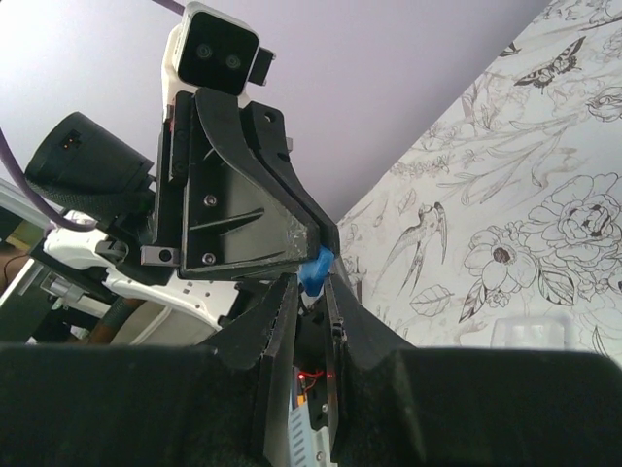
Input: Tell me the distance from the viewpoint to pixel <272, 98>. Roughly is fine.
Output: The depth is 26 inches.
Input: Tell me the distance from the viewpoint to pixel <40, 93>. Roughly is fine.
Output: The depth is 24 inches.
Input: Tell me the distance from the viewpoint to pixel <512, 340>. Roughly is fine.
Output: The depth is 13 inches.
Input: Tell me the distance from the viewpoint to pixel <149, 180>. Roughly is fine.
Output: The depth is 10 inches.
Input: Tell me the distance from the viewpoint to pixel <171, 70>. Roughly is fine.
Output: The depth is 9 inches.
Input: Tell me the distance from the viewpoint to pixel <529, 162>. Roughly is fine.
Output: The depth is 17 inches.
